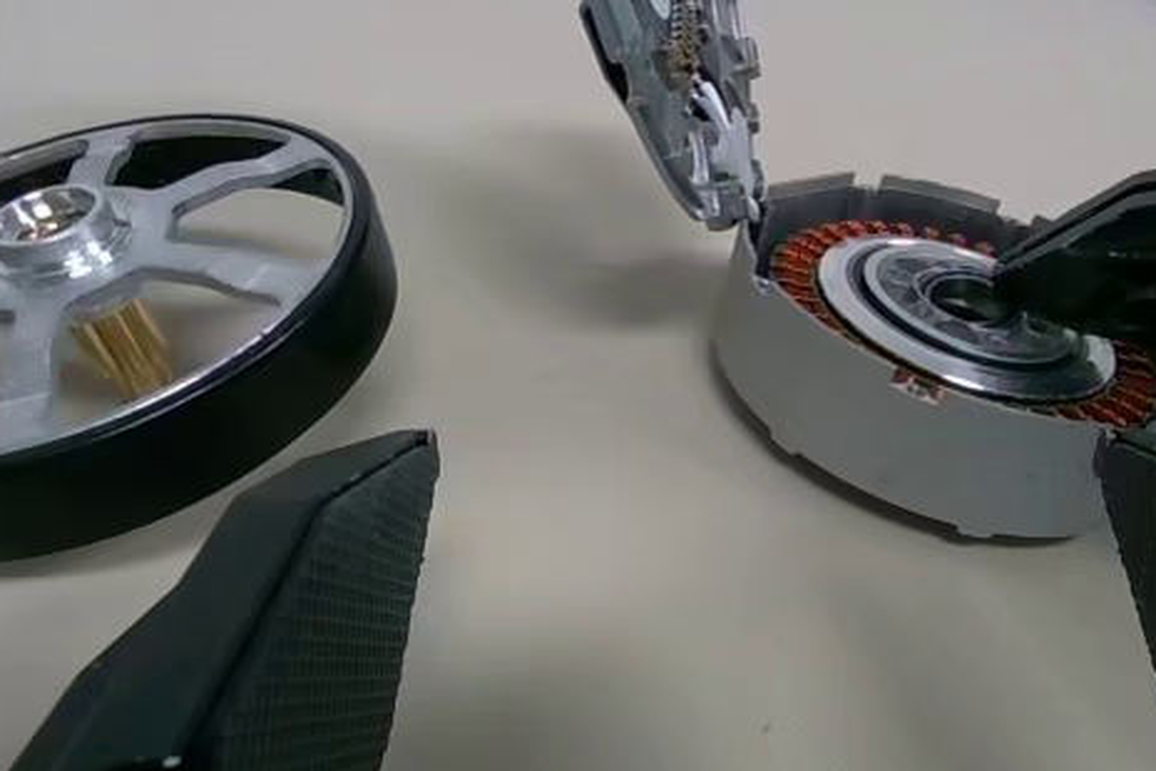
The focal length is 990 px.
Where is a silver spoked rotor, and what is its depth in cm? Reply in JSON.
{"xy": [918, 297], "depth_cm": 18.5}
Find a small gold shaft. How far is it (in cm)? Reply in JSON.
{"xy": [128, 346], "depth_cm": 14.3}
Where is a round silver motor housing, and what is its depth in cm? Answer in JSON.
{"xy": [983, 466], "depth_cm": 16.0}
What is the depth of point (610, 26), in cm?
14.0
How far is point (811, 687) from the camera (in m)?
0.139
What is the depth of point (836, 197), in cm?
21.0
